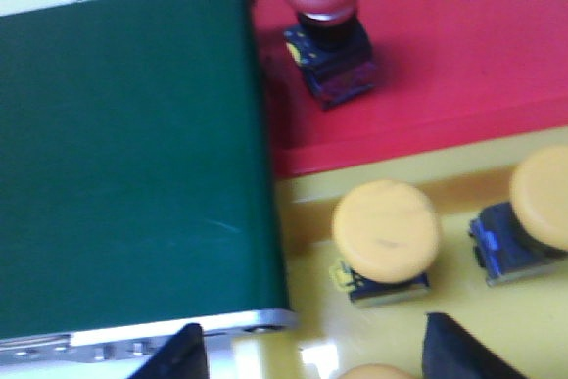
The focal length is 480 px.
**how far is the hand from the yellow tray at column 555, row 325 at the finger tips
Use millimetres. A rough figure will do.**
~158 millimetres

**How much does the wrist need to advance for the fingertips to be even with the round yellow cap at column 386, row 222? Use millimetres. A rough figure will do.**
~62 millimetres

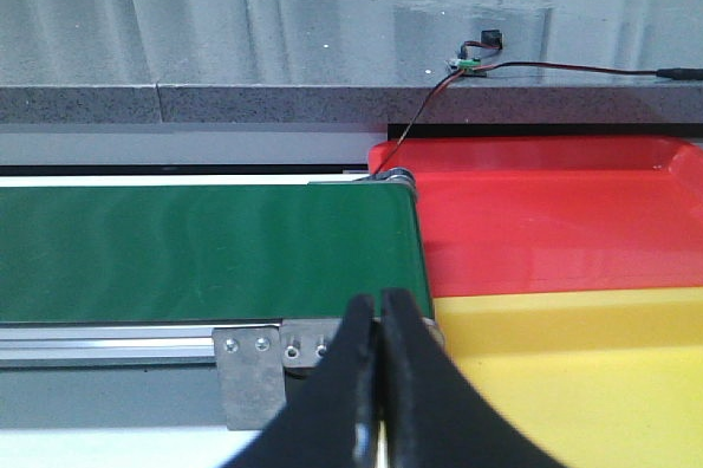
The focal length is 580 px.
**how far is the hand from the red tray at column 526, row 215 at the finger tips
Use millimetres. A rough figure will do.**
~425 millimetres

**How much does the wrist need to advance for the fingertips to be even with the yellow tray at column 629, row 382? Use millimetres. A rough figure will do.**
~182 millimetres

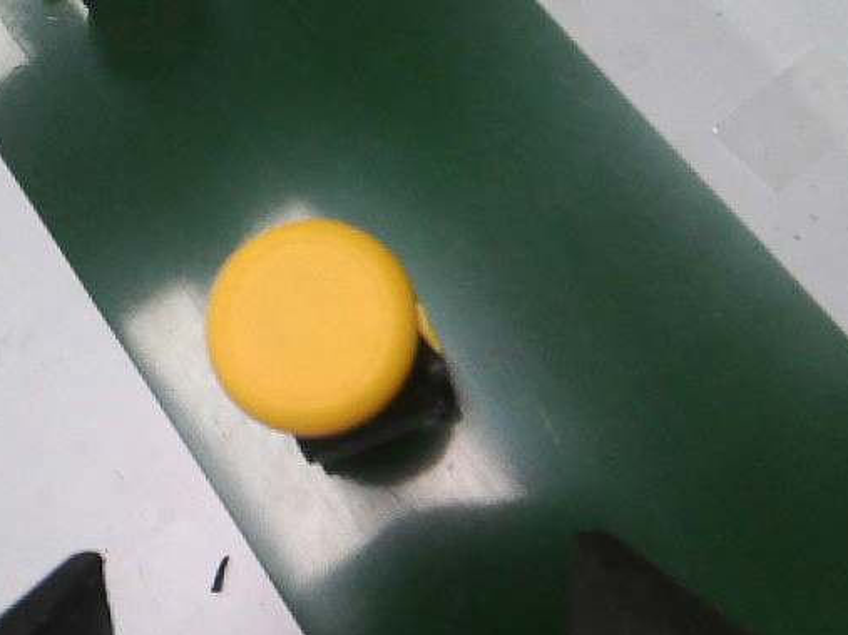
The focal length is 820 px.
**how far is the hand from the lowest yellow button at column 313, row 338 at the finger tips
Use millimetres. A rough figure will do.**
~38 millimetres

